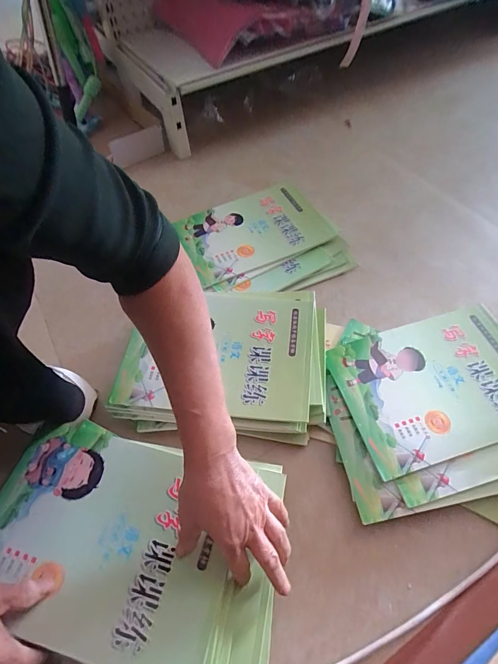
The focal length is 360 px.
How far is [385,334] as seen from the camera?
52.0 cm

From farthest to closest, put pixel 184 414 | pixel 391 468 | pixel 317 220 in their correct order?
pixel 317 220 > pixel 391 468 > pixel 184 414

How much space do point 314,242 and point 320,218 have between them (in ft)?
0.233

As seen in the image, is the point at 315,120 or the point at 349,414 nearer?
the point at 349,414

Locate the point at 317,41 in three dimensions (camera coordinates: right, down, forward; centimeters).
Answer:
(15.8, -66.8, 82.0)

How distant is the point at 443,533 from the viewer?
1.351ft

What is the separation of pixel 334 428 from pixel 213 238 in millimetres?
395

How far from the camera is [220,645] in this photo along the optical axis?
324 millimetres

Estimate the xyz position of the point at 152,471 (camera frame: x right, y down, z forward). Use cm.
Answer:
(-10.7, 15.5, 39.7)

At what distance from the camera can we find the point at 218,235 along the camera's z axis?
66.2cm

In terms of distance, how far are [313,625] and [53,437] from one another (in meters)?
0.355

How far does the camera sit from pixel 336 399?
480 mm

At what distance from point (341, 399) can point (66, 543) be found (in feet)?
1.149

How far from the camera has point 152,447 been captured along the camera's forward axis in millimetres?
414

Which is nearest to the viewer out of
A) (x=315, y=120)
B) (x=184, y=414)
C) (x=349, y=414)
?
(x=184, y=414)

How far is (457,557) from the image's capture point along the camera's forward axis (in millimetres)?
399

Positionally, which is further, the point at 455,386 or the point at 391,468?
the point at 455,386

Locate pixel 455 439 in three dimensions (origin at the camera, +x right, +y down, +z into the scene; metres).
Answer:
(0.252, 0.131, 0.435)

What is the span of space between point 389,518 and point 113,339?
1.531ft

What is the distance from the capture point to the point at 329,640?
0.368 meters

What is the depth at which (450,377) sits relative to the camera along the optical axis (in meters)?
0.480

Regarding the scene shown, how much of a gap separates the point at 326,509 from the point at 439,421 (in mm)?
179

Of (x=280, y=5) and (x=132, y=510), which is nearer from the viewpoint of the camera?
(x=132, y=510)
